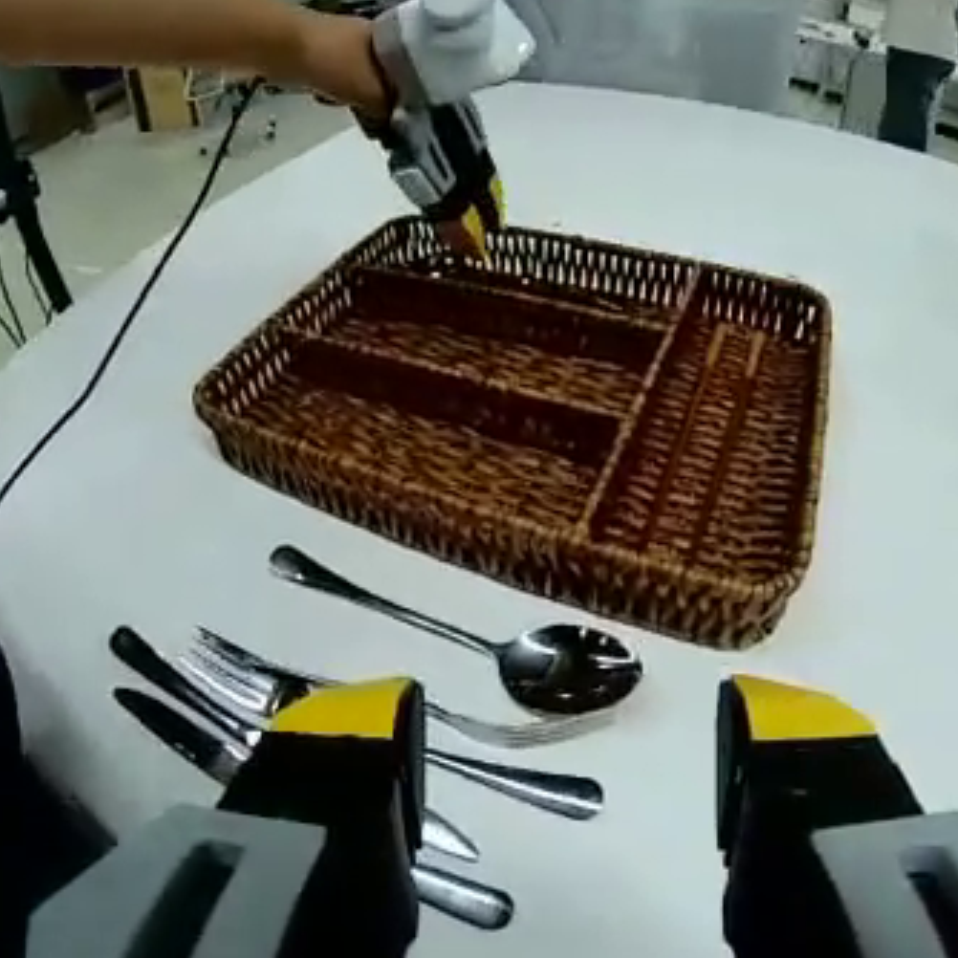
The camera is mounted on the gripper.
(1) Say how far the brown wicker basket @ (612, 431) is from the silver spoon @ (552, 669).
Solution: distance from the brown wicker basket @ (612, 431) to the silver spoon @ (552, 669) is roughly 12.9 centimetres
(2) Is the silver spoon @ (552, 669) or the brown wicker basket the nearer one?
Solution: In the depth comparison of the silver spoon @ (552, 669) and the brown wicker basket, the closer one is the silver spoon.
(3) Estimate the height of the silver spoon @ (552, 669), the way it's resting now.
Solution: In this pose, the height of the silver spoon @ (552, 669) is 2.8 centimetres.
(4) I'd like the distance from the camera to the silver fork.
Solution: In camera coordinates, the silver fork has a depth of 23.5 centimetres.
